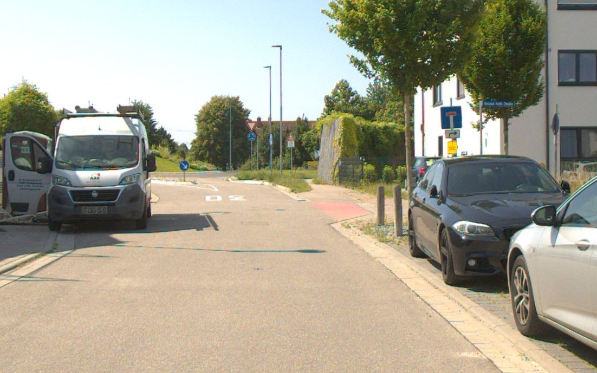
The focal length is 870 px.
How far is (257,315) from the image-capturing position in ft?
28.2

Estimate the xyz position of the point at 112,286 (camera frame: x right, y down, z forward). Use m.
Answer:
(-2.19, 1.12, 10.36)

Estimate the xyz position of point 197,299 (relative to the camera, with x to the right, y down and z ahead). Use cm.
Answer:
(-108, 115, 939)

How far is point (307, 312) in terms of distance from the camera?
879cm

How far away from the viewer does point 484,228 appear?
9879 millimetres

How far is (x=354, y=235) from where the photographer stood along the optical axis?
17686 millimetres

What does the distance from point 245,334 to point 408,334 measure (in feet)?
4.68

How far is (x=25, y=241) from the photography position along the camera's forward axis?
15.5 metres

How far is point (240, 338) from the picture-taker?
24.3 ft

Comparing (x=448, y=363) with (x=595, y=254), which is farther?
(x=448, y=363)

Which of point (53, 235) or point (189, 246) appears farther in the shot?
point (53, 235)

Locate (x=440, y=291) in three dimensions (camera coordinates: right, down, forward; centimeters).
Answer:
(163, 115, 1006)

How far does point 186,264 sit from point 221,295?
290 centimetres

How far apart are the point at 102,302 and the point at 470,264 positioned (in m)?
4.12

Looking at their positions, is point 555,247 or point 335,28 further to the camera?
point 335,28

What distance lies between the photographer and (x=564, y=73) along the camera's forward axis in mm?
38964

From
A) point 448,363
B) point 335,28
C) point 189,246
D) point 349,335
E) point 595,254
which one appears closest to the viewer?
point 595,254

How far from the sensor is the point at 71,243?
15671 millimetres

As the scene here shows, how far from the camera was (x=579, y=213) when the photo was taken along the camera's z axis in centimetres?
661

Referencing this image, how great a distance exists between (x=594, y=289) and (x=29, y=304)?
577 cm

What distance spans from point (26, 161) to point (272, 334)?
13115 mm

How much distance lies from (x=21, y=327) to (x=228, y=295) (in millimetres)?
2487

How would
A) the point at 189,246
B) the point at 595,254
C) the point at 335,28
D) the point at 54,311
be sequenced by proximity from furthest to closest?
the point at 335,28 → the point at 189,246 → the point at 54,311 → the point at 595,254
